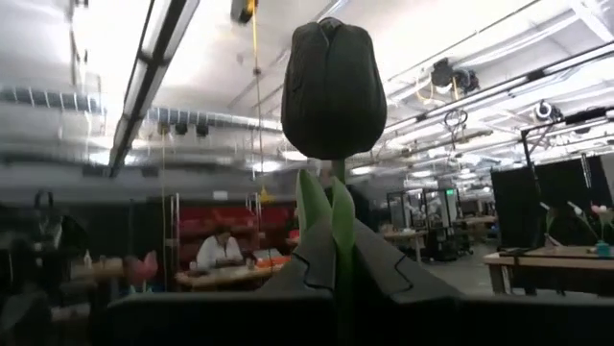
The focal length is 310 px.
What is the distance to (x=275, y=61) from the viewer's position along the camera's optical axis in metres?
3.60

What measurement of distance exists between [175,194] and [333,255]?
16.403ft

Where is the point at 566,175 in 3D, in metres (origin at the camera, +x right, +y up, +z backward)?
(2.895, -0.010, -3.441)

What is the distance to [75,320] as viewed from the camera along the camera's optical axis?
0.33m

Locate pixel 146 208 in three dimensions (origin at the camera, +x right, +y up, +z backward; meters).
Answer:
(-2.319, -0.479, -4.404)

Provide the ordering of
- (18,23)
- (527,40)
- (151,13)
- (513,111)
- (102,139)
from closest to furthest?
(151,13)
(18,23)
(527,40)
(102,139)
(513,111)

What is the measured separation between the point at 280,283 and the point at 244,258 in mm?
3749

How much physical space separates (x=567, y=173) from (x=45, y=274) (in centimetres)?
445.4

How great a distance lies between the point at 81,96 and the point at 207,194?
211.3 centimetres

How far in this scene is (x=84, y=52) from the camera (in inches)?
116.69

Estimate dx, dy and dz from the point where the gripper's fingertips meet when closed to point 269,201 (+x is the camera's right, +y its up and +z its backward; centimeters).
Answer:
(-66.0, -42.2, -499.5)

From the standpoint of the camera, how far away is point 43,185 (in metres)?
4.12

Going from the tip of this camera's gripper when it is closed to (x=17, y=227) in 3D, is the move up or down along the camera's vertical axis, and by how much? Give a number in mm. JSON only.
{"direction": "down", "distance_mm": 43}

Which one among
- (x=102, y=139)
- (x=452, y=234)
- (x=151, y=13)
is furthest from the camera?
(x=452, y=234)

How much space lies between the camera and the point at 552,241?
8.326 ft

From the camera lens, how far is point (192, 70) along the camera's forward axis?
11.722 feet

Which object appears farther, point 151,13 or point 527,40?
point 527,40

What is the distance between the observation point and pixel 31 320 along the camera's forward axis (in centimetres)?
29.0

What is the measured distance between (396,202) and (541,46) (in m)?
3.25

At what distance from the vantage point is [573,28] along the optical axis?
3.30 m

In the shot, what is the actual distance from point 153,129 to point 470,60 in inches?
177.00

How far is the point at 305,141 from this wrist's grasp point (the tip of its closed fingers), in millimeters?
34

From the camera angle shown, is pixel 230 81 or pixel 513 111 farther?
pixel 513 111

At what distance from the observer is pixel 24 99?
3.20 metres

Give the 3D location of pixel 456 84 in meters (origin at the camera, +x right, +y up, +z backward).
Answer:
(1.892, 1.157, -3.952)

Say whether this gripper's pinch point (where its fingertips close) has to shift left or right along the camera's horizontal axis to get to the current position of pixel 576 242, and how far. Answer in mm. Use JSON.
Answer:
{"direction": "right", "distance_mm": 2021}

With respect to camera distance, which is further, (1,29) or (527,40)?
(527,40)
